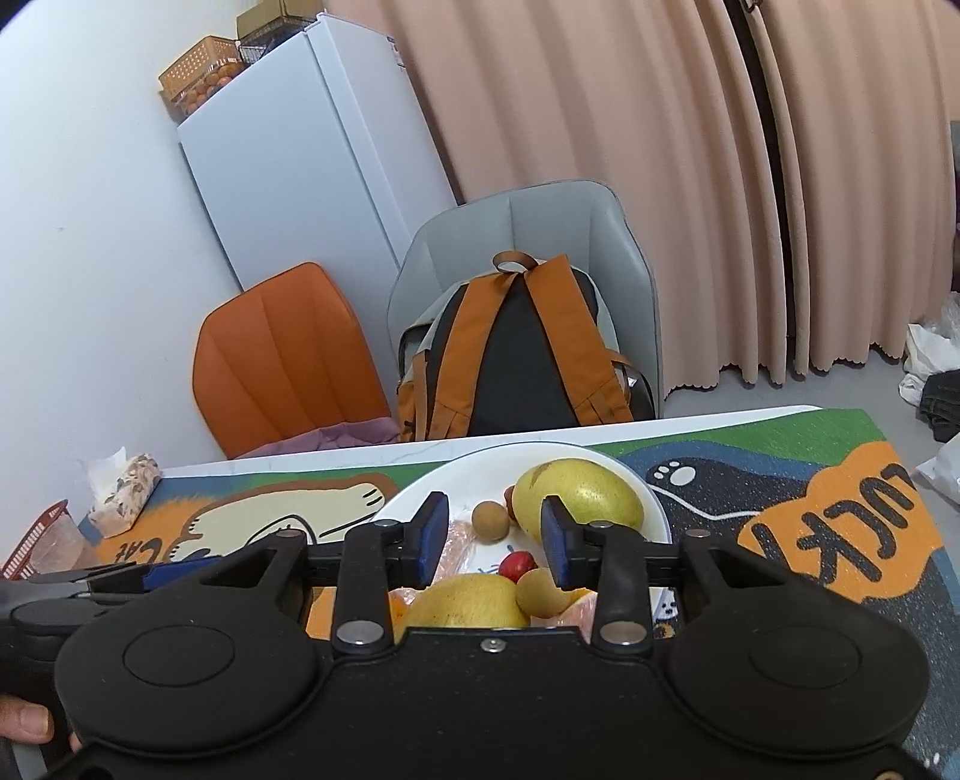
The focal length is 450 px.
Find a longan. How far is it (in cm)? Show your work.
Location: (491, 522)
Edge pixels: (482, 501), (497, 542)
Span in the image = √((497 - 482)² + (542 - 501)²) = 44 px
Real span ≈ 2.9 cm
Depth = focal length × real span / span in the image = 450 × 2.9 / 44 = 29.7 cm
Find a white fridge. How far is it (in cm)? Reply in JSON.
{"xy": [299, 161], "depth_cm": 85.1}
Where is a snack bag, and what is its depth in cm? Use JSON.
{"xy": [122, 494], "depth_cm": 48.2}
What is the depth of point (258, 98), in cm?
76.2
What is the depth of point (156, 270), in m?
0.828
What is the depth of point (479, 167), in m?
1.229
